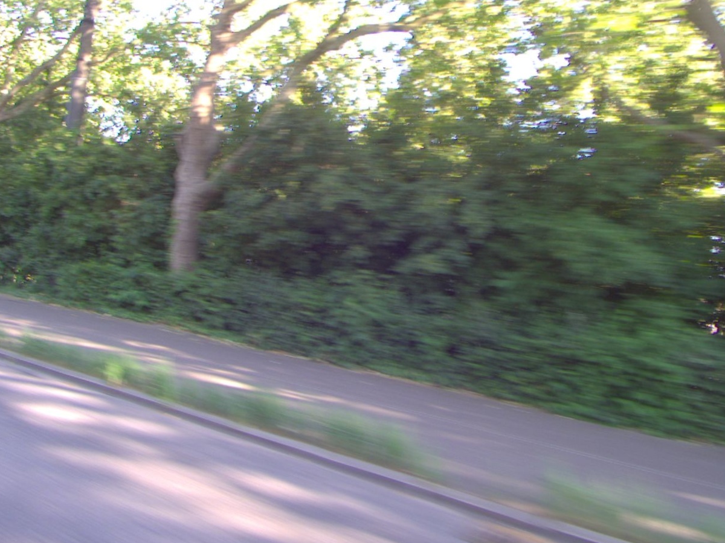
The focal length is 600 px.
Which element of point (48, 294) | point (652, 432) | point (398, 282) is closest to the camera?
point (652, 432)

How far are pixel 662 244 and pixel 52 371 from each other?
8571 mm

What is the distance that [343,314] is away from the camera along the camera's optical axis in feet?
33.7

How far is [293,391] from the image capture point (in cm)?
777

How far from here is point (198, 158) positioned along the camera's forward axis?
13461 mm

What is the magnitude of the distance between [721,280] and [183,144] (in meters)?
11.3

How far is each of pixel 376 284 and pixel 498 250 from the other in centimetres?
222

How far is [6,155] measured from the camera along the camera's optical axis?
1949 cm

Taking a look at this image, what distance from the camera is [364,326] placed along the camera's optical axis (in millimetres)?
9977

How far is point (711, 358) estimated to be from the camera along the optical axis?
7939 millimetres

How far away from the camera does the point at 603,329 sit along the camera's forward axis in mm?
8523

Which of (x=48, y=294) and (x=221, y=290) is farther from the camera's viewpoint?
(x=48, y=294)

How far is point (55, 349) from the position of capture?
7716 mm

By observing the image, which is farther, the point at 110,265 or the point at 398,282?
the point at 110,265

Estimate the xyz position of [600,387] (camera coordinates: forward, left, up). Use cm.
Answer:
(805, -320, -150)

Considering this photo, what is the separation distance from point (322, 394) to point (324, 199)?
3.76 metres

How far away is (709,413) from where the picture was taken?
7530 millimetres

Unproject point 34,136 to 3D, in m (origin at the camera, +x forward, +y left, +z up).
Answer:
(18.57, 10.25, 4.07)

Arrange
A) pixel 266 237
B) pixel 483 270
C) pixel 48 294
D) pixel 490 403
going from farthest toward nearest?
1. pixel 48 294
2. pixel 266 237
3. pixel 483 270
4. pixel 490 403

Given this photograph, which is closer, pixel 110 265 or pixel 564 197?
pixel 564 197

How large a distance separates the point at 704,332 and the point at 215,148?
35.5 feet

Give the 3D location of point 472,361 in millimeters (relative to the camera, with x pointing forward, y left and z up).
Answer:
(9341, -1719, -1362)

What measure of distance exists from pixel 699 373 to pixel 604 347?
1.19 m
